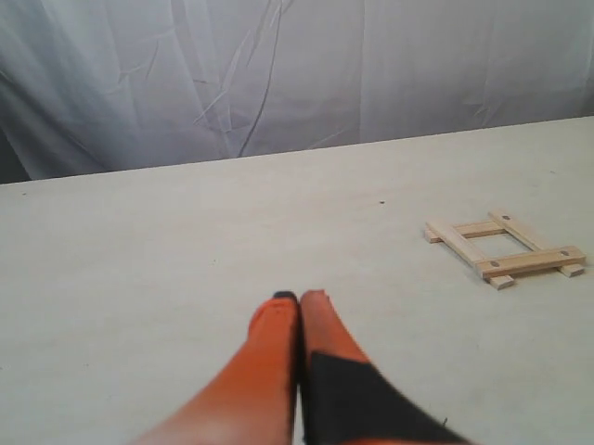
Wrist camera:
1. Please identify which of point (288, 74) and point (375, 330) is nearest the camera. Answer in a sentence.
Point (375, 330) is nearer the lens.
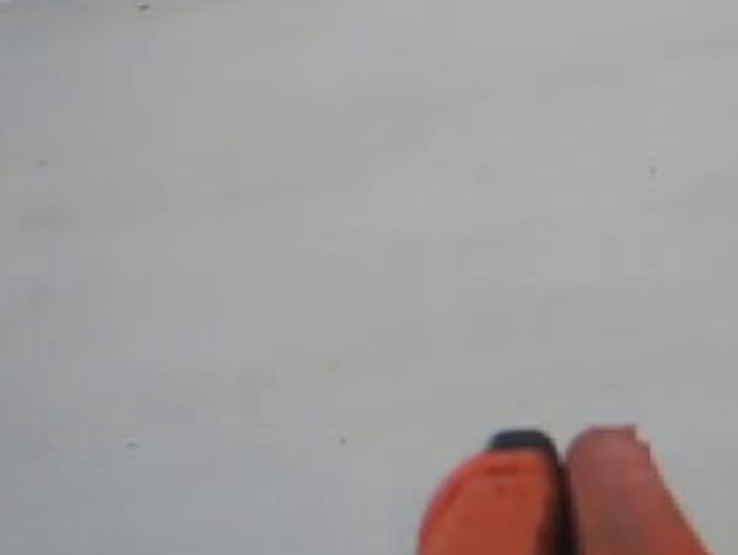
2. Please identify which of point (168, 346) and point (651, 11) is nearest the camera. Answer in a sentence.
Point (168, 346) is nearer the lens.
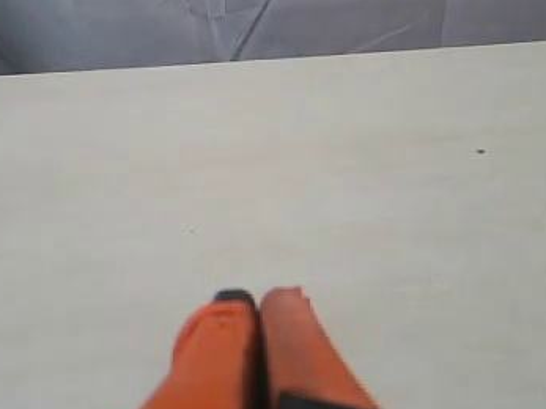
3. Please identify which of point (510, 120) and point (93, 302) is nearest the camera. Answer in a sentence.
Point (93, 302) is nearer the lens.
